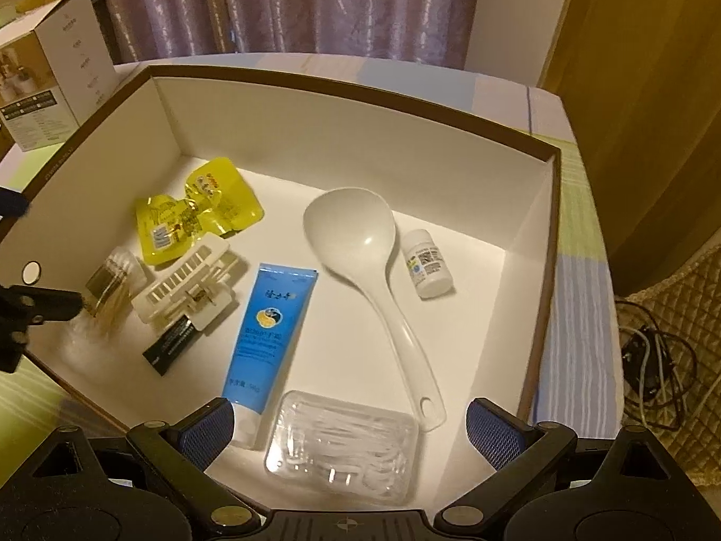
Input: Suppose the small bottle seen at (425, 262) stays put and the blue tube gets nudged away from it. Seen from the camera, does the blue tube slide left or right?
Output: Left.
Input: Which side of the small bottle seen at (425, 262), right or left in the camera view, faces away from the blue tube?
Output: Right.
